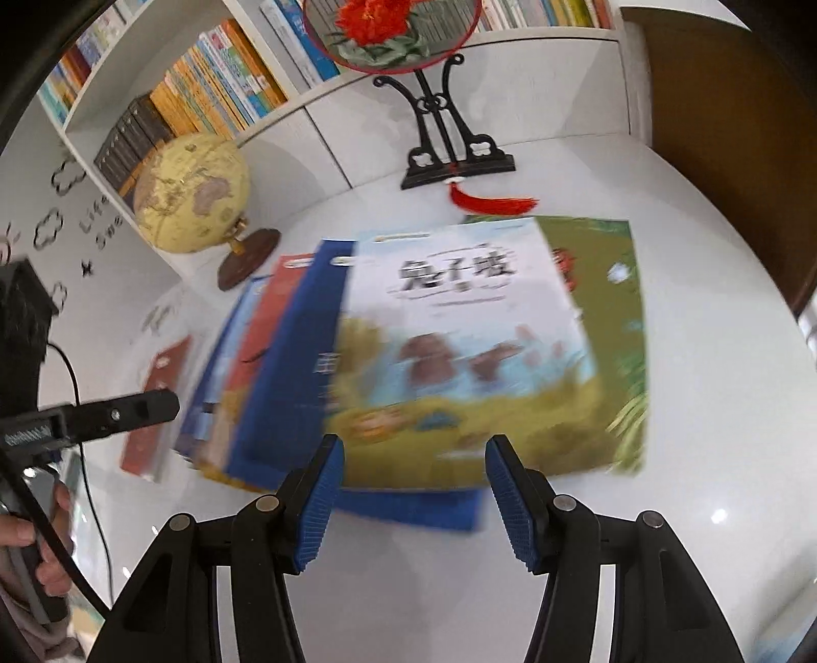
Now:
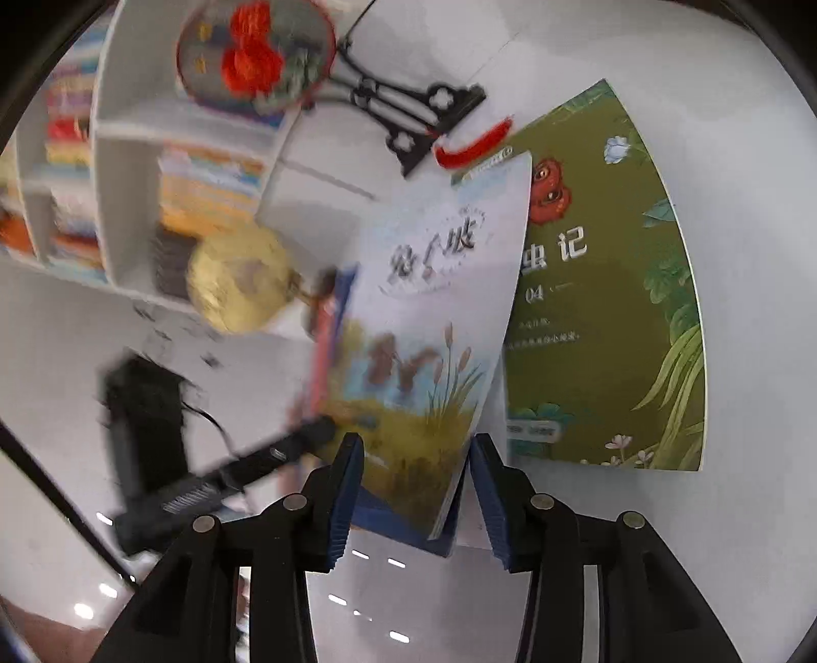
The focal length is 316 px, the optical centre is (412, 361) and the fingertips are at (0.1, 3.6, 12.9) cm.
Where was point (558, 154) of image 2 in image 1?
[573, 250]
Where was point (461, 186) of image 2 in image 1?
[472, 229]
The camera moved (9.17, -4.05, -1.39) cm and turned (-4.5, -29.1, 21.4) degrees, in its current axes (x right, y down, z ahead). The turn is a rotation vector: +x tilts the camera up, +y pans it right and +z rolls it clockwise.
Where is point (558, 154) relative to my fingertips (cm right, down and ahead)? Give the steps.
In image 1: (573, 250)
Lens distortion: noticeable, but triangulation still works here
Without the rotation = (573, 250) rotated by (4.5, 29.1, -21.4) degrees = (785, 30)
Shift in x = 785 − 558 = 227 px
Pixels from centre = 785 − 412 = 373 px
Depth = (focal length × move right − pixels from centre × move ahead) ÷ shift = (316 × 9.17 − 373 × (-1.39)) ÷ 227 = (2897.72 − (-518.47)) ÷ 227 = 3416.19 ÷ 227 = 15.0 cm
Right of the camera ≈ 9.1 cm
Down from the camera ≈ -13.0 cm
From the fingertips = (right, down, depth) − fingertips = (9.1, -13.0, 15.0) − (0.1, 3.6, 12.9) = (9.0, -16.6, 2.1) cm
If I closed now, would that point be between the fingertips? no
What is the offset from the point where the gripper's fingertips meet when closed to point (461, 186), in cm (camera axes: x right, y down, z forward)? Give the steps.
In image 1: (472, 229)
Lens distortion: noticeable, but triangulation still works here
Without the rotation = (472, 229) rotated by (4.5, 29.1, -21.4) degrees = (597, 114)
Shift in x = 597 − 461 = 136 px
Pixels from centre = 597 − 412 = 185 px
Depth = (focal length × move right − pixels from centre × move ahead) ÷ shift = (316 × 9.17 − 185 × (-1.39)) ÷ 136 = (2897.72 − (-257.15)) ÷ 136 = 3154.87 ÷ 136 = 23.2 cm
Right of the camera ≈ 4.1 cm
Down from the camera ≈ -14.6 cm
From the fingertips = (right, down, depth) − fingertips = (4.1, -14.6, 23.2) − (0.1, 3.6, 12.9) = (4.0, -18.2, 10.3) cm
If I closed now, would that point be between the fingertips? no
